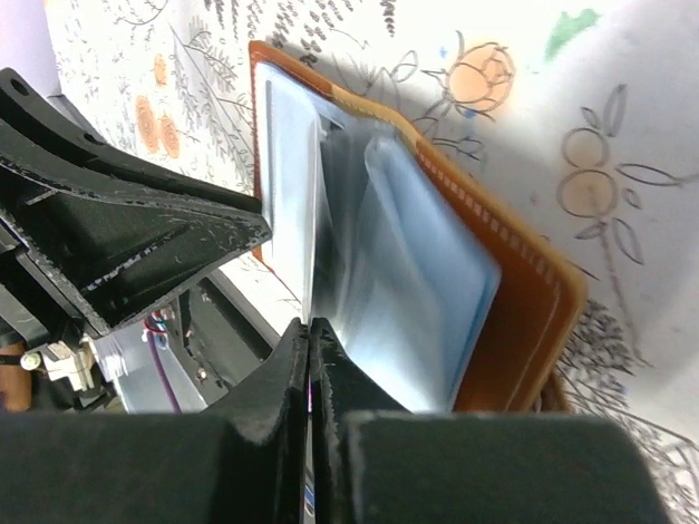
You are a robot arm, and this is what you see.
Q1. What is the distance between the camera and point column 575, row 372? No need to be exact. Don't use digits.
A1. thirteen centimetres

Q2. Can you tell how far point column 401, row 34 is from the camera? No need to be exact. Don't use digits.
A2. fourteen centimetres

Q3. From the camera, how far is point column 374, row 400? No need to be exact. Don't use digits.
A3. eight centimetres

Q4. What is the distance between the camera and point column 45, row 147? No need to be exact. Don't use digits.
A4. eighteen centimetres

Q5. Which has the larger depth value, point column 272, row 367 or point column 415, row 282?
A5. point column 415, row 282

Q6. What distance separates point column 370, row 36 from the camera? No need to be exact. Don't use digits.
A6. fifteen centimetres

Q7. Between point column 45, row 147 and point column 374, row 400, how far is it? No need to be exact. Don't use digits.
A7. seventeen centimetres

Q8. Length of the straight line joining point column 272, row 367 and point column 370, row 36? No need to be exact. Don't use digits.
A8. ten centimetres

